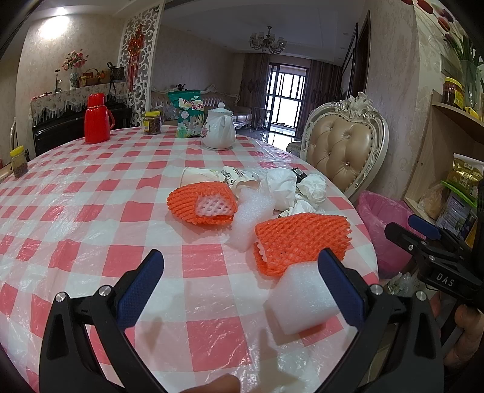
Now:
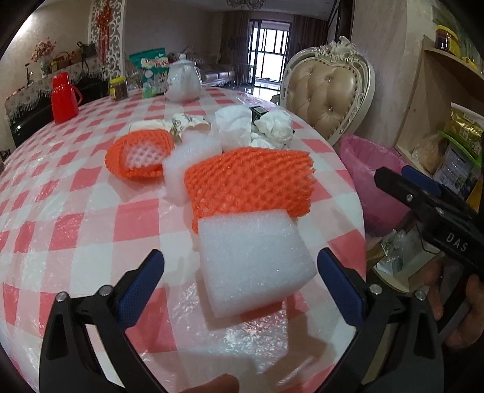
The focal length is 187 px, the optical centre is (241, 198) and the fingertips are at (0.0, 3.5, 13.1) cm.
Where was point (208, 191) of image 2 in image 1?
[281, 245]
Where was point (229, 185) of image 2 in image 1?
[297, 241]
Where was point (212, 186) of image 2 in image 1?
[284, 241]
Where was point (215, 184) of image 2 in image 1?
[286, 240]
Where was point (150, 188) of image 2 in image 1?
[211, 233]
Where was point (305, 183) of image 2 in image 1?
[344, 240]
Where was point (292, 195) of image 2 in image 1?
[335, 248]
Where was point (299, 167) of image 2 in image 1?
[341, 229]
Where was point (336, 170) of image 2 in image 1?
[356, 224]
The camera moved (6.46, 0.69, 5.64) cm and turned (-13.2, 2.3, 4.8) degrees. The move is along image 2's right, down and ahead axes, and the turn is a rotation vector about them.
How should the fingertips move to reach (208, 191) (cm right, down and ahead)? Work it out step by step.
In image 1: (281, 245)
Lens distortion: small
Corrected for the turn = (281, 245) rotated by (13.2, -2.3, -4.8) degrees = (274, 198)
Parallax in x = 274 - 208 = 66 px
Pixels from centre = 274 - 241 = 33 px
Depth = (focal length * move right - pixels from centre * move ahead) / parallax = (187 * 6.46 - 33 * 5.64) / 66 = (1208.02 - 186.12) / 66 = 1021.9 / 66 = 15.5 cm
Right of the camera = (x - centre x) * depth / focal length = (208 - 241) * 15.5 / 187 = -2.7 cm
Down from the camera = (y - centre y) * depth / focal length = (191 - 198) * 15.5 / 187 = -0.6 cm
From the fingertips = (right, down, depth) - fingertips = (-2.7, -0.6, 15.5) - (0.0, 3.5, 13.1) = (-2.7, -4.1, 2.4) cm
Between the fingers? no
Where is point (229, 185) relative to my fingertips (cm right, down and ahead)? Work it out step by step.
In image 1: (297, 241)
Lens distortion: small
Corrected for the turn = (297, 241) rotated by (13.2, -2.3, -4.8) degrees = (289, 193)
Parallax in x = 289 - 229 = 60 px
Pixels from centre = 289 - 241 = 48 px
Depth = (focal length * move right - pixels from centre * move ahead) / parallax = (187 * 6.46 - 48 * 5.64) / 60 = (1208.02 - 270.72) / 60 = 937.3 / 60 = 15.6 cm
Right of the camera = (x - centre x) * depth / focal length = (229 - 241) * 15.6 / 187 = -1.0 cm
Down from the camera = (y - centre y) * depth / focal length = (185 - 198) * 15.6 / 187 = -1.1 cm
From the fingertips = (right, down, depth) - fingertips = (-1.0, -1.1, 15.6) - (0.0, 3.5, 13.1) = (-1.0, -4.6, 2.5) cm
Between the fingers? no
